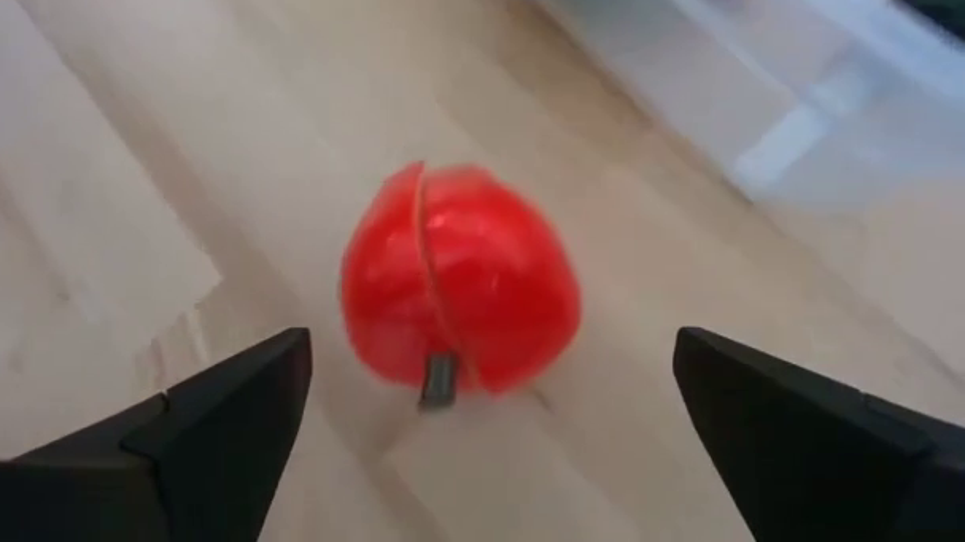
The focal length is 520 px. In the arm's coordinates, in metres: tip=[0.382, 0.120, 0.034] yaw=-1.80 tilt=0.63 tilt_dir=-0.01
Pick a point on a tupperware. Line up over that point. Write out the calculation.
Tupperware: at (838, 65)
Spot straight below the gripper: (505, 351)
Error right in the picture: about 0.105 m
Error up in the picture: about 0.092 m
Picture right, in the arm's axes = (cos(yaw), sin(yaw)) = (cos(-1.80), sin(-1.80)) = (-0.227, -0.974)
Picture up, in the arm's axes = (-sin(yaw), cos(yaw)) = (0.974, -0.227)
Move = error right * picture right + error up * picture up = 0.105 * (-0.227, -0.974) + 0.092 * (0.974, -0.227) = (0.066, -0.123) m
Target = tip + move = (0.382, 0.120) + (0.066, -0.123) = (0.448, -0.003) m
Distance to move = sqrt(0.066^2 + (-0.123)^2) = 0.140 m
Lined up to begin with (within 0.02 m)? 0.140 >= 0.02, so no
